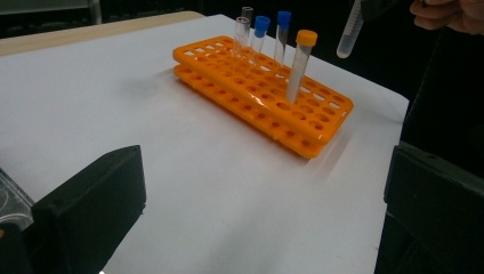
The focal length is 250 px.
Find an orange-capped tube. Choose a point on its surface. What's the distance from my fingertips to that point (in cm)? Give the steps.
Where the fingertips would meet: pixel (263, 153), depth ≈ 11.4 cm
Orange-capped tube: pixel (306, 38), depth ≈ 25.8 cm
Forward = object depth − fingertip depth = 25.8 − 11.4 = 14.4 cm
Right of the fingertips ≈ 5.8 cm
Down from the fingertips ≈ -11.1 cm
Total distance = √(forward² + right² + down²) = √(14.4² + 5.8² + (-11.1)²) = 19.1 cm
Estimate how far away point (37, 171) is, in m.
0.218
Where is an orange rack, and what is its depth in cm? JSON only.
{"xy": [245, 87], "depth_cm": 31.1}
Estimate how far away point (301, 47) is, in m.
0.267
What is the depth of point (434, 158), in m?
0.074
